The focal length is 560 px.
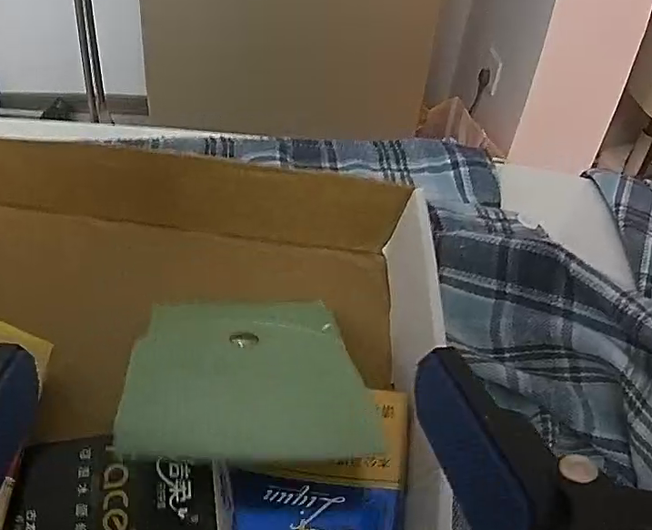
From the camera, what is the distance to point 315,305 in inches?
8.45

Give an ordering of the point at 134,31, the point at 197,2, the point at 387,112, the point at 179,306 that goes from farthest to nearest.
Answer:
the point at 134,31, the point at 387,112, the point at 197,2, the point at 179,306

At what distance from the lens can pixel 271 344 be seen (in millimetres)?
184

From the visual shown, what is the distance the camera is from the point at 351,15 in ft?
2.829

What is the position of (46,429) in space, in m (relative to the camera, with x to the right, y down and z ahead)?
(-0.094, 0.060, 0.171)

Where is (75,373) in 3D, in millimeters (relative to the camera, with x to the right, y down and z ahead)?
(-90, 42, 188)

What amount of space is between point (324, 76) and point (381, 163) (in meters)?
0.699

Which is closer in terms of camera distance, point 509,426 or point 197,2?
point 509,426

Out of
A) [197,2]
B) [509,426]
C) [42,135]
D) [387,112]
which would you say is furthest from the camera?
[387,112]

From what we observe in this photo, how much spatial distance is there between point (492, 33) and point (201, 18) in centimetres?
74.5

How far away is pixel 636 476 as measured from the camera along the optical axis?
17.8cm

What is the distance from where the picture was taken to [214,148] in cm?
29.6

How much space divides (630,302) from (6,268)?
0.256 m

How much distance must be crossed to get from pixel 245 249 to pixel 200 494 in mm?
124

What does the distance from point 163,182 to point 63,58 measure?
1475 mm

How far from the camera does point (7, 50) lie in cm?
136.5

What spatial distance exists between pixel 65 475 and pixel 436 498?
0.104 metres

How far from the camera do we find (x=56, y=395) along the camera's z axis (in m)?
0.181

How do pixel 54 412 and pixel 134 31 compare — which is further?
pixel 134 31

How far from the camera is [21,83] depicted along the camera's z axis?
1.454 meters

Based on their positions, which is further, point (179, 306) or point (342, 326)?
point (342, 326)

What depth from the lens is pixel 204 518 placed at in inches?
5.14

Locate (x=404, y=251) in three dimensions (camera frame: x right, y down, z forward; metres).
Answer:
(0.031, -0.005, 0.221)
